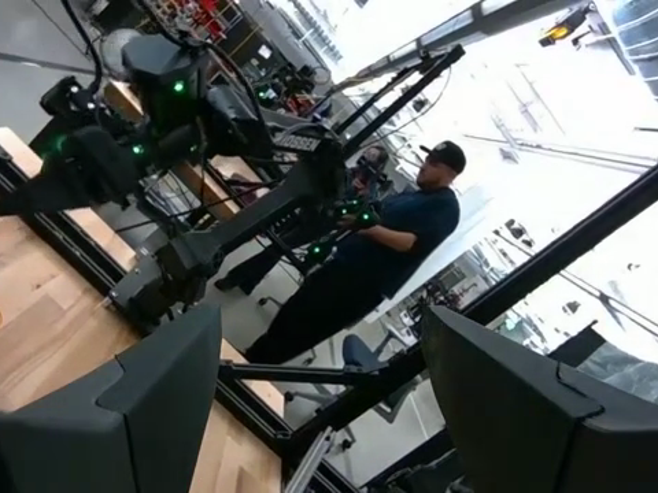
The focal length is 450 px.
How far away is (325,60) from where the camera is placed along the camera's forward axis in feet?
14.59

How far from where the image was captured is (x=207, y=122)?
46.5 centimetres

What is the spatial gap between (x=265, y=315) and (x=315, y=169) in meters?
3.03

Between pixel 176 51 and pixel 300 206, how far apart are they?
13.50 inches

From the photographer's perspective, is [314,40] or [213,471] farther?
[314,40]

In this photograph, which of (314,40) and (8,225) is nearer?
(8,225)

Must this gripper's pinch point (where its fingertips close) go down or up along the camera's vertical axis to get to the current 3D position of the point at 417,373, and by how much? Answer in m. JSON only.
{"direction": "down", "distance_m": 0.192}

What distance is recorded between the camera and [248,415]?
2.587 ft

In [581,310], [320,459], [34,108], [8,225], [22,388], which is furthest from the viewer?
[581,310]

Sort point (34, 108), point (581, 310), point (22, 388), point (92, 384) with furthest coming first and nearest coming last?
1. point (581, 310)
2. point (34, 108)
3. point (22, 388)
4. point (92, 384)

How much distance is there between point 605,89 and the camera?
2.99 m

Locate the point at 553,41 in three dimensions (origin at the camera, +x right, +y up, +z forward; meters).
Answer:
(1.345, 1.237, 2.790)

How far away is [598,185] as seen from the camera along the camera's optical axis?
147.99 inches

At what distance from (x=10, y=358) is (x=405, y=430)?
3.04 meters

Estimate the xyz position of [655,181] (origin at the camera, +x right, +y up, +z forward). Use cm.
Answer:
(48.2, 9.6, 69.6)

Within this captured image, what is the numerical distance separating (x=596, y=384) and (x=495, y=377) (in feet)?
0.05

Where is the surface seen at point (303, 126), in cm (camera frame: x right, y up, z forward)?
(-3.5, 16.2, 60.2)

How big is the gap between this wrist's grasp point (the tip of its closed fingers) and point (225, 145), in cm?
41.0

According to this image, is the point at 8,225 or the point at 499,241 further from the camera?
the point at 499,241

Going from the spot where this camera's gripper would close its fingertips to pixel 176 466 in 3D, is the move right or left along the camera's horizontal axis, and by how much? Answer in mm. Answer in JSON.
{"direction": "left", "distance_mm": 26}

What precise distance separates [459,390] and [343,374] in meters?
0.70

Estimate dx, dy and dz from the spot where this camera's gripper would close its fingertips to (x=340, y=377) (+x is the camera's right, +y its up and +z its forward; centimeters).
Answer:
(1.8, -20.4, 65.3)

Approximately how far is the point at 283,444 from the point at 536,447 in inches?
32.33

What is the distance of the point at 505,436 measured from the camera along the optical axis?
7.7 cm

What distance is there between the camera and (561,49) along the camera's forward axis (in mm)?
3071

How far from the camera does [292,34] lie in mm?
4474

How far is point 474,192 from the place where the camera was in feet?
14.37
